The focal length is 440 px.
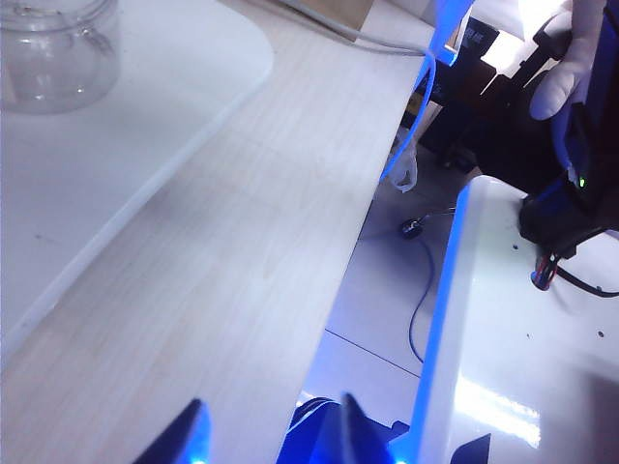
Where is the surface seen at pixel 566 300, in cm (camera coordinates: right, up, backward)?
(23.2, -6.3, -41.3)

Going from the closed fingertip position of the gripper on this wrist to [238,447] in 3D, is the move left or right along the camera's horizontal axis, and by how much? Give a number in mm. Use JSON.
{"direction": "left", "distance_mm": 39}

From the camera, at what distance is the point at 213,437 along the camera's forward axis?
265 millimetres

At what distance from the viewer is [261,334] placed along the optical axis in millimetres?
305

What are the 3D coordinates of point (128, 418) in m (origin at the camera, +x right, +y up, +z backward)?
(-0.110, -0.107, -0.255)

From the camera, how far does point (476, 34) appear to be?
119.0 centimetres

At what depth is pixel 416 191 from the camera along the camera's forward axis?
1.50 m

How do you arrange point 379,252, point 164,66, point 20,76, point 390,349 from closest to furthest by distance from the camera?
1. point 20,76
2. point 164,66
3. point 390,349
4. point 379,252

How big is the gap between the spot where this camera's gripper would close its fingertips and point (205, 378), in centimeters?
20.2

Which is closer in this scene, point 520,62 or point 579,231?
point 579,231

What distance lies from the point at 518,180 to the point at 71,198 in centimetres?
105.1

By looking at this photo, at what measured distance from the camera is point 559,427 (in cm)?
34.5

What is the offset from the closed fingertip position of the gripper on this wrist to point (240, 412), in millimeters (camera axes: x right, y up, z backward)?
(-39, -74, -181)

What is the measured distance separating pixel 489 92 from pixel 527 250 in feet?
3.91

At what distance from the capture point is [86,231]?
24.2 centimetres

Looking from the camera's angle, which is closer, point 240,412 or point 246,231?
point 240,412

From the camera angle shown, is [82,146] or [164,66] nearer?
[82,146]

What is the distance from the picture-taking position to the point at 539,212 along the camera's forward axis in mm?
404

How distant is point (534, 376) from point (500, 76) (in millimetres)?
1307

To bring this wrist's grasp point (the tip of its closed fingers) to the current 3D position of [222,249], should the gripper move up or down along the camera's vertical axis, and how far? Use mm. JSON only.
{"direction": "up", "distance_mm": 25}

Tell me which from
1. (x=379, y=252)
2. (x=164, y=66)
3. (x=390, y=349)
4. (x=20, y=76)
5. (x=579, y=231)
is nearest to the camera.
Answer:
(x=20, y=76)

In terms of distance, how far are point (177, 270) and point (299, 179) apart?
0.439 feet

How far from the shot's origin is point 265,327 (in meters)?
0.31

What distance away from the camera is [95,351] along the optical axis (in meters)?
0.27

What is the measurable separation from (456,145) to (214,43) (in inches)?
52.01

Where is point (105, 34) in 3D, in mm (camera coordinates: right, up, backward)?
(-137, 129, -285)

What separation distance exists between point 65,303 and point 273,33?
34.2 centimetres
